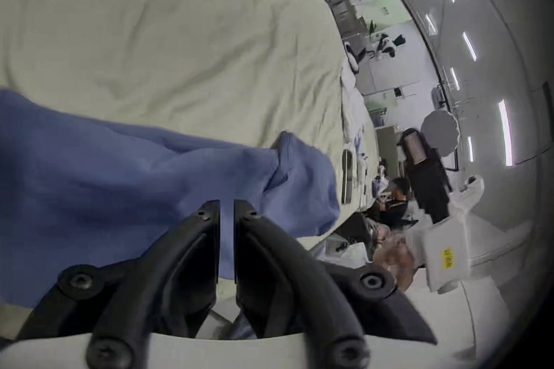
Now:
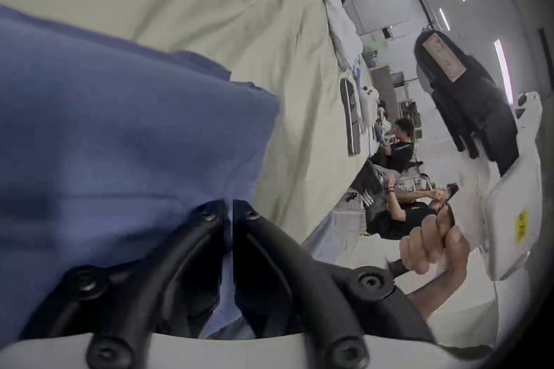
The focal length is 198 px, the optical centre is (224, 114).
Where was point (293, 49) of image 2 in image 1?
[316, 134]
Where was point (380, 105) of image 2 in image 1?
[381, 163]
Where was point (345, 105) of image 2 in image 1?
[344, 168]
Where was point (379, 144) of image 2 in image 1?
[374, 200]
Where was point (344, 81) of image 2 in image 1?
[345, 151]
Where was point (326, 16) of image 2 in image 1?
[340, 99]
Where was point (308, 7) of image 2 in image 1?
[329, 96]
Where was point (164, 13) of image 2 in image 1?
[270, 124]
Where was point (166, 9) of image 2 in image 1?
[270, 122]
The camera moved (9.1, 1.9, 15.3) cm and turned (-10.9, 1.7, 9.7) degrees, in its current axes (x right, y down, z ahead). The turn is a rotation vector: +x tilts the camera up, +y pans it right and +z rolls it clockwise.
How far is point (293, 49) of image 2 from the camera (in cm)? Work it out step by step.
Match in image 1: (316, 134)
Lens distortion: too large to triangulate
Depth ~ 23.0 cm
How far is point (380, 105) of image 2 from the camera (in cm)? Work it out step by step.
Match in image 1: (381, 163)
Lens distortion: too large to triangulate
Depth ~ 255.3 cm
